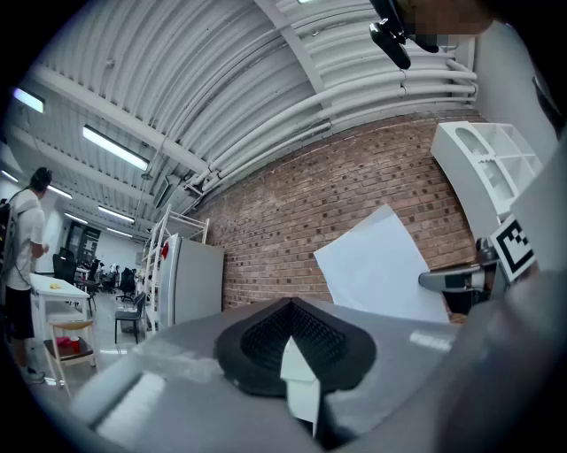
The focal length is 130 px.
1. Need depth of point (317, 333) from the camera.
Approximately 0.070 metres.
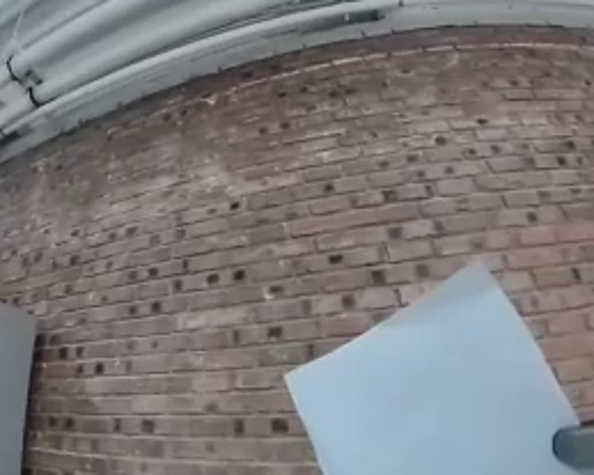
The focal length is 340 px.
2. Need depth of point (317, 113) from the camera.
Approximately 1.194 metres.
